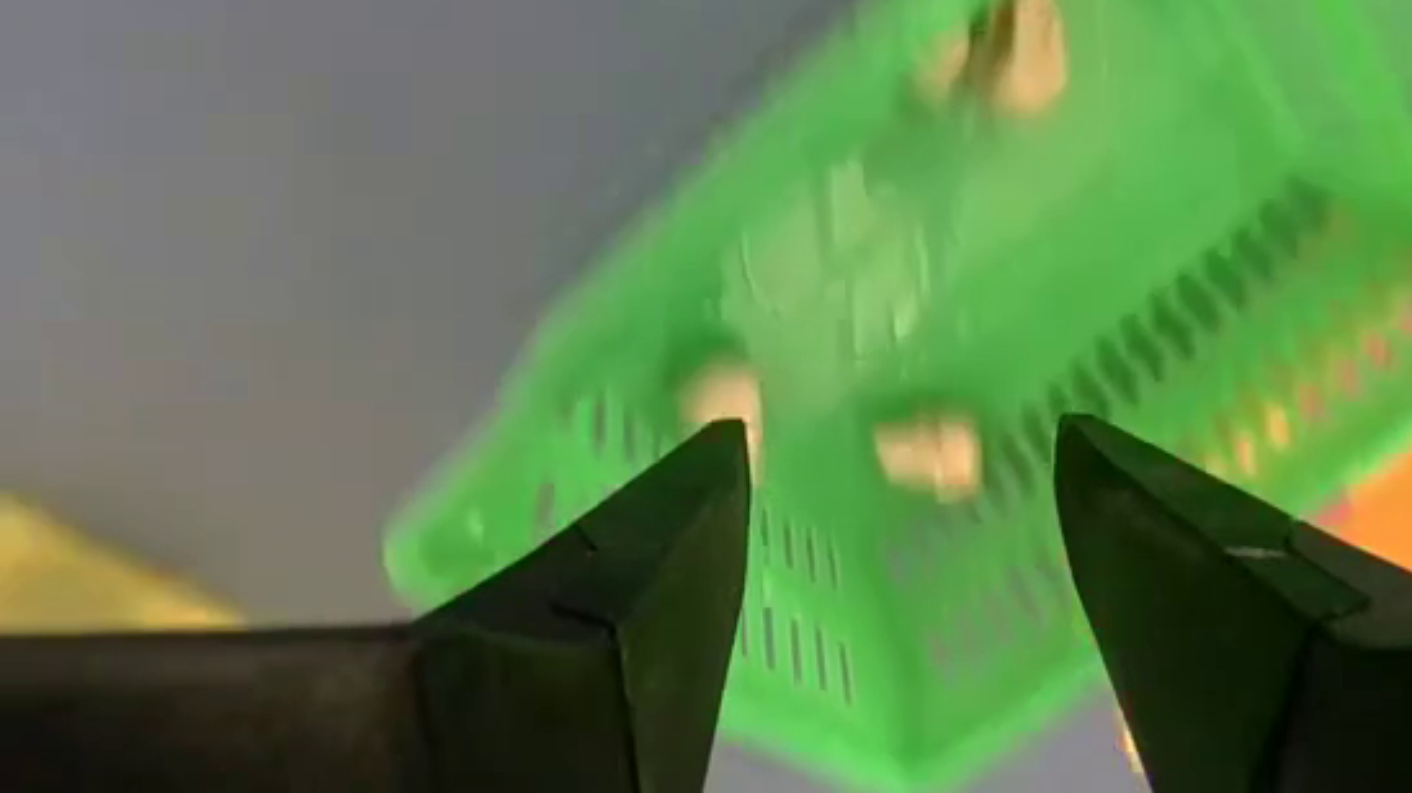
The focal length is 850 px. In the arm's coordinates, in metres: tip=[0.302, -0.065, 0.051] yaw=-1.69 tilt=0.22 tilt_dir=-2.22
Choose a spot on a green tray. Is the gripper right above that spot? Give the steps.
Green tray: pixel (1245, 256)
Going straight down, the gripper lands at: (819, 292)
Gap right in the picture ≈ 0.084 m
Gap up in the picture ≈ 0.005 m
Picture right, in the arm's axes = (cos(yaw), sin(yaw)) = (cos(-1.69), sin(-1.69)) = (-0.119, -0.993)
Picture up, in the arm's axes = (-sin(yaw), cos(yaw)) = (0.993, -0.119)
Move = gap right × picture right + gap up × picture up = 0.084 × (-0.119, -0.993) + 0.005 × (0.993, -0.119) = (-0.005, -0.084) m
Goal = tip + move = (0.302, -0.065) + (-0.005, -0.084) = (0.297, -0.149) m
Length of the move = √((-0.005)² + (-0.084)²) = 0.084 m
Lined up (within 0.02 m)? 0.084 ≥ 0.02, so no
